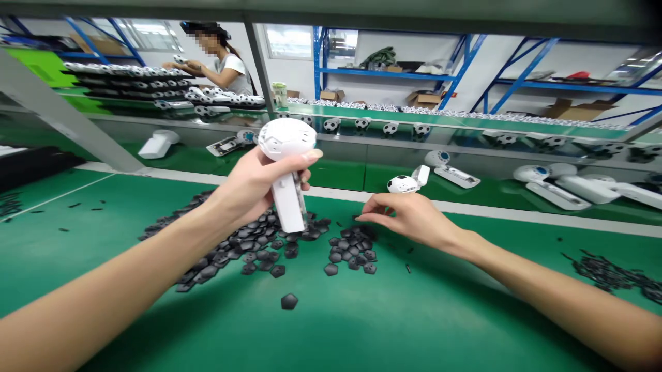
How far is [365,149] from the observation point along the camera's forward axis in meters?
0.605

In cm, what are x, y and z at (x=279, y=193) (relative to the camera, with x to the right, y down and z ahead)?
(-6.3, 1.5, 17.8)

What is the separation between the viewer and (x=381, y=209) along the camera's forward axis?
0.273 metres

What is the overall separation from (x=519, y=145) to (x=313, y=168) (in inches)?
46.46

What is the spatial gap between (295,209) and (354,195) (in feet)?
0.683

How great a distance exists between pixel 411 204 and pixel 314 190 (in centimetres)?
22.4

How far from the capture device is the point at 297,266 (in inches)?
9.26

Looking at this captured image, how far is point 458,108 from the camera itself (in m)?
2.453

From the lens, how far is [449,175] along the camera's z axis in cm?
45.7

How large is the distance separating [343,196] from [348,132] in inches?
24.09

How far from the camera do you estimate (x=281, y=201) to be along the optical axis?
182mm

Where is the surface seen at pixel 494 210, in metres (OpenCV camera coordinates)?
(0.347, 0.081, 0.353)

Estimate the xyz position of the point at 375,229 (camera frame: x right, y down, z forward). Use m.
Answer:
(0.072, 0.112, 0.294)

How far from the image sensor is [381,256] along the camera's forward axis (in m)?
0.254

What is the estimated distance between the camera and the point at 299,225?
196mm

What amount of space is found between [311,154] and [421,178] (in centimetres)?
32.5

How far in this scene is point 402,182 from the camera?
1.168 feet
